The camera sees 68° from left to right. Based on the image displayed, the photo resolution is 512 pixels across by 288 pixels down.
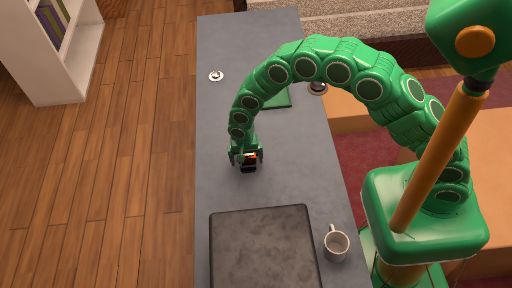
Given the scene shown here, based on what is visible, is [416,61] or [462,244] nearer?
[462,244]

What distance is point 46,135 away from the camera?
2562 millimetres

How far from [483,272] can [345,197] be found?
939mm

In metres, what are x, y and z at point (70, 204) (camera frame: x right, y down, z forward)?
(-1.092, 0.356, 2.220)

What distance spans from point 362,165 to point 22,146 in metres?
2.213

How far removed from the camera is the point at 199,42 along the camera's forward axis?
1926 mm

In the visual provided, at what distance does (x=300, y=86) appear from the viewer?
1692 mm

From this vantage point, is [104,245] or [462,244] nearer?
[462,244]

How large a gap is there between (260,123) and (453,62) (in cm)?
104.9

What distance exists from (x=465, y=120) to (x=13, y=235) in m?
2.324

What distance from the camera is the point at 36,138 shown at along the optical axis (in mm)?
2550

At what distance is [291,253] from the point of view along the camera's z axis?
1041 millimetres

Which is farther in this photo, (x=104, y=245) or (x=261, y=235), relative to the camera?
(x=104, y=245)

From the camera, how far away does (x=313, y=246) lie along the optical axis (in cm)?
105.4

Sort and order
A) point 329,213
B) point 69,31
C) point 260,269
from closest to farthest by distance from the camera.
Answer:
1. point 260,269
2. point 329,213
3. point 69,31

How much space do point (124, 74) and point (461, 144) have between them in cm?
253.8

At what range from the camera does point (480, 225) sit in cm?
108.2

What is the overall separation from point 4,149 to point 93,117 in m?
0.594

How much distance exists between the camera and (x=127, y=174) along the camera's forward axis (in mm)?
2328

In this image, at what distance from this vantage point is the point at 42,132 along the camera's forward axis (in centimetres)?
258.1

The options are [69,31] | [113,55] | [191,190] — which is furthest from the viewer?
[113,55]

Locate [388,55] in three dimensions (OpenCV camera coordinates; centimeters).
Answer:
(31.8, -21.3, 90.6)

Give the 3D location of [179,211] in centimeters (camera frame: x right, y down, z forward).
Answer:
(-43.7, 38.5, 215.2)
